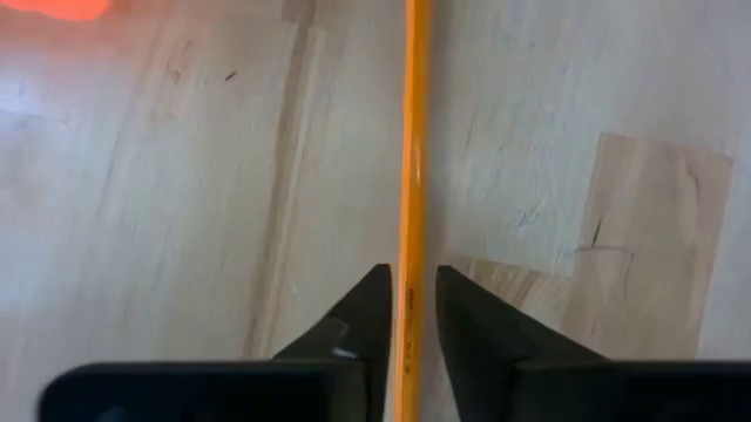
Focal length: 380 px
In the gripper frame, what's the up/down move from the current aim to the orange pencil at (411, 299)? A rough figure will do. 1 centimeter down
